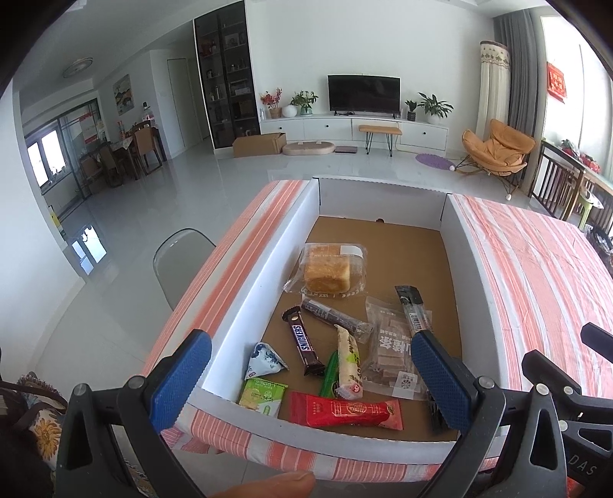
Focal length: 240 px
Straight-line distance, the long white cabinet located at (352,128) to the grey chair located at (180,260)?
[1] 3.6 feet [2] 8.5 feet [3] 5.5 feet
2

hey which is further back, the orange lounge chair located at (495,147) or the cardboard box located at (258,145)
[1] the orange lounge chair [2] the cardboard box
2

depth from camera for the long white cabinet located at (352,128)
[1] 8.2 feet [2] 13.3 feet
1

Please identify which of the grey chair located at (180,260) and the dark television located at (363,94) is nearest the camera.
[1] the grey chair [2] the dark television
1

